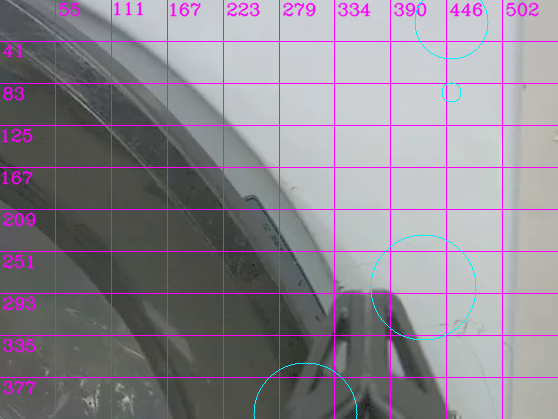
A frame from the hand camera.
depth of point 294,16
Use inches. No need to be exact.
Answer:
approx. 9 in
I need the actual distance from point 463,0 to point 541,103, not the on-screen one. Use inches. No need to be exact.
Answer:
approx. 22 in
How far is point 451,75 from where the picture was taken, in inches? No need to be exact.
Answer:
approx. 8 in
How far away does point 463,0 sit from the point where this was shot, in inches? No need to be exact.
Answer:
approx. 8 in
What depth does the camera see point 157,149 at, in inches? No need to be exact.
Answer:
approx. 8 in
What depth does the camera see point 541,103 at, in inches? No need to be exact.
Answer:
approx. 27 in
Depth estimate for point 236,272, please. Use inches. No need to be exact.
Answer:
approx. 8 in
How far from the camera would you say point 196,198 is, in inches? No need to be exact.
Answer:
approx. 8 in
